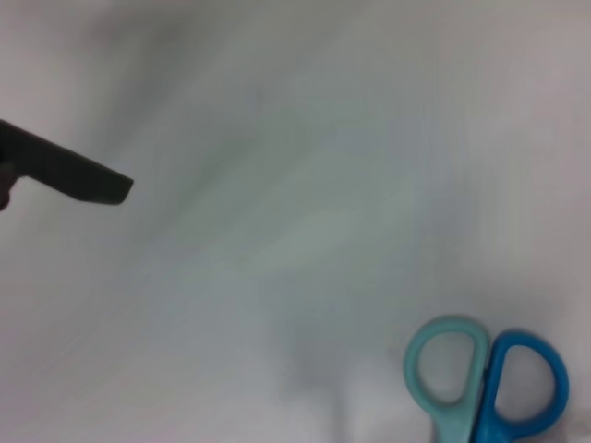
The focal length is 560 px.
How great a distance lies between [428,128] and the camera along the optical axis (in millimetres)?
200

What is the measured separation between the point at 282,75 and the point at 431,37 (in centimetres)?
5.6

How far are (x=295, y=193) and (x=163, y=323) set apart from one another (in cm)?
7.6

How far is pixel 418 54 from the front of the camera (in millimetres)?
201

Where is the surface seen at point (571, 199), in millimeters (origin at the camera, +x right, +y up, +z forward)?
(89, 8, 187)

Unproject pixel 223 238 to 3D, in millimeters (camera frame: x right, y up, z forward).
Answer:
(-31, -6, 221)

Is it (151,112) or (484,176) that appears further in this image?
(151,112)

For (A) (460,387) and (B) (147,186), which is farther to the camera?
(B) (147,186)

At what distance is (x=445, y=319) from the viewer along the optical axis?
197mm

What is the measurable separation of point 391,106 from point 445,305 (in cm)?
7.4

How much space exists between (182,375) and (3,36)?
6.66 inches

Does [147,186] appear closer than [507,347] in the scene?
No

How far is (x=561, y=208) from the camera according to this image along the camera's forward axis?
7.38 inches

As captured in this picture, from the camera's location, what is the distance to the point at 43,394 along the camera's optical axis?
0.24 m

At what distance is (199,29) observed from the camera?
225mm

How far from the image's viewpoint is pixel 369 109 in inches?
8.10

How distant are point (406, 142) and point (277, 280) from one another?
71mm

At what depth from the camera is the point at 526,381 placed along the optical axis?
190mm

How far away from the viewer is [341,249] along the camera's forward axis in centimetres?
20.7

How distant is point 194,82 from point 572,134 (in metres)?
0.14

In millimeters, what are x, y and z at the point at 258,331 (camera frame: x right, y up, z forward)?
(-17, -42, 216)
